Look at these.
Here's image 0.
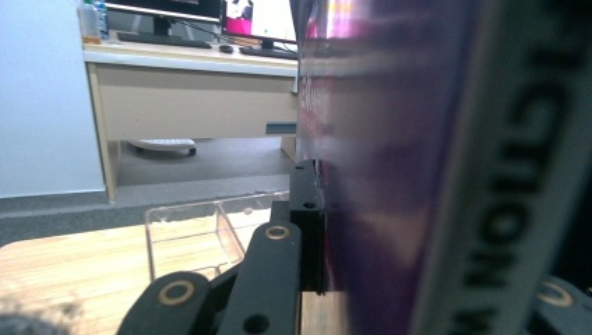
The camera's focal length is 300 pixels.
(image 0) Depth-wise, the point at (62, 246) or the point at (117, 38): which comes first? point at (62, 246)
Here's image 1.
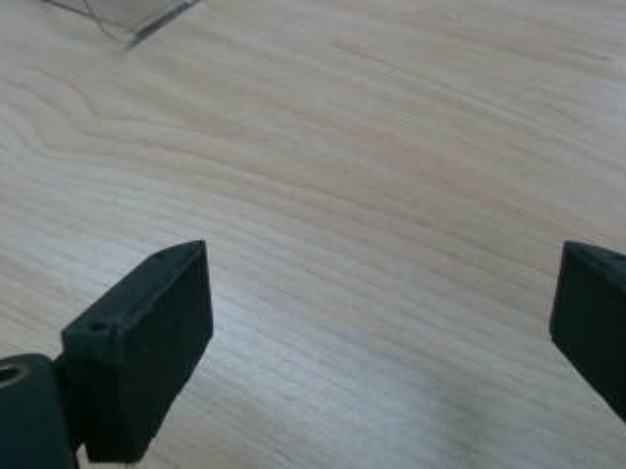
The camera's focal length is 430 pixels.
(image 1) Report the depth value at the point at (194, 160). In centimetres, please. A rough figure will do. 19
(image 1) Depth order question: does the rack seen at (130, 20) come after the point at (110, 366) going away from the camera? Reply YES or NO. YES
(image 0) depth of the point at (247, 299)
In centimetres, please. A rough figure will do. 6
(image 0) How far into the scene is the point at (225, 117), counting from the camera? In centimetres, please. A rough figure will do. 156
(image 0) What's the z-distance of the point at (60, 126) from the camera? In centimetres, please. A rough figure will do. 125
